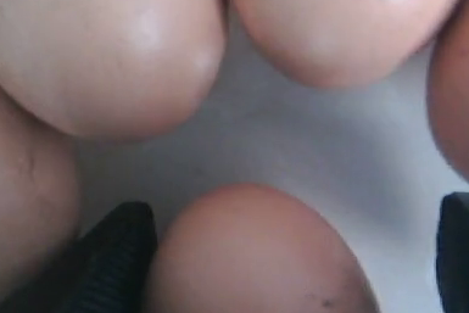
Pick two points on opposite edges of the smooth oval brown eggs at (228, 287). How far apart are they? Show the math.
Actual span: about 3.5 cm
Edge pixels: (148, 287), (369, 287)
Apparent span = 369 - 148 = 221 px
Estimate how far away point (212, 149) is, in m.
0.13
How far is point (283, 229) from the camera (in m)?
0.09
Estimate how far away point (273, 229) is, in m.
0.09
